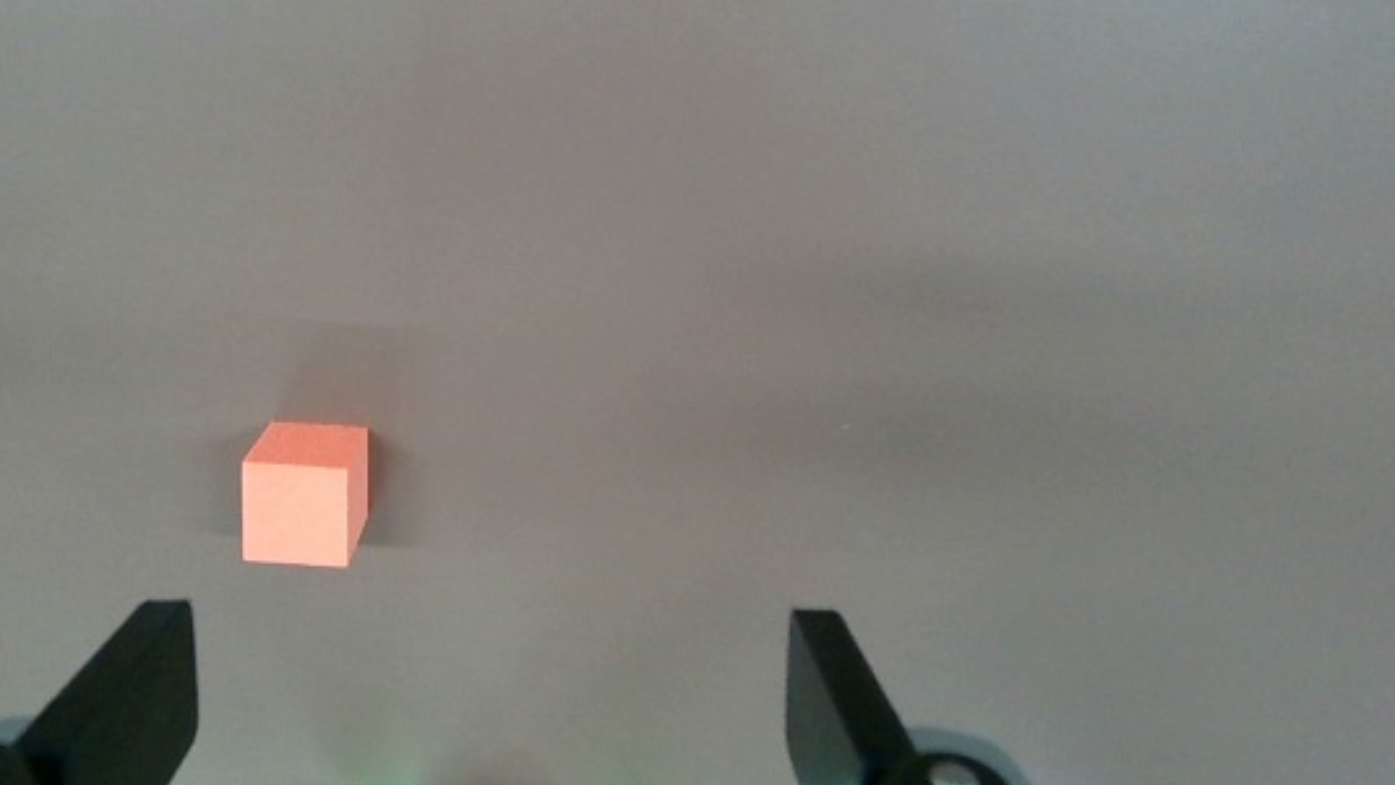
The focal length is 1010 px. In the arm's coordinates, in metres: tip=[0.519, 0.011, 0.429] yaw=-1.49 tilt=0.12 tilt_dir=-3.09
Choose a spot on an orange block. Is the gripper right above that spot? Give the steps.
Orange block: pixel (303, 470)
Going straight down, the gripper lands at: (543, 188)
Offset right in the picture ~ -0.137 m
Offset up in the picture ~ -0.149 m
Picture right, in the arm's axes = (cos(yaw), sin(yaw)) = (cos(-1.49), sin(-1.49)) = (0.081, -0.997)
Picture up, in the arm's axes = (-sin(yaw), cos(yaw)) = (0.997, 0.081)
Move = offset right * picture right + offset up * picture up = -0.137 * (0.081, -0.997) + (-0.149) * (0.997, 0.081) = (-0.160, 0.125) m
Goal = tip + move = (0.519, 0.011) + (-0.160, 0.125) = (0.359, 0.136) m
Distance to move = sqrt((-0.160)**2 + 0.125**2) = 0.203 m
Lined up (within 0.02 m)? 0.203 >= 0.02, so no
